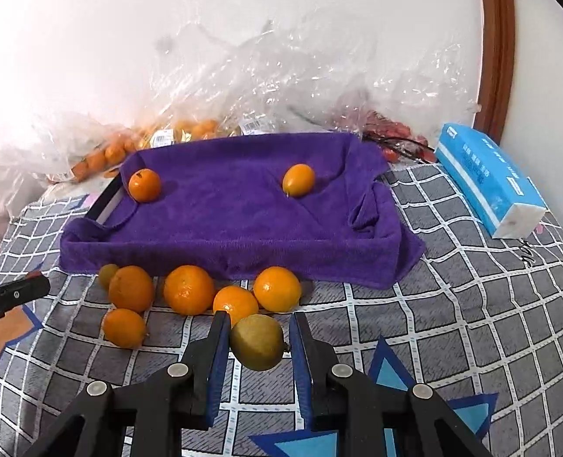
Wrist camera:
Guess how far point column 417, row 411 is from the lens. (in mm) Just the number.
52
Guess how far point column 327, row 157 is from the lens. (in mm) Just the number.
334
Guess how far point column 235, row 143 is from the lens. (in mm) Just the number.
353
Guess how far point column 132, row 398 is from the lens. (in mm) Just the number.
56
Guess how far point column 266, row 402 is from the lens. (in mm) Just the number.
146
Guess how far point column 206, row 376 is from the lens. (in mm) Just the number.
66
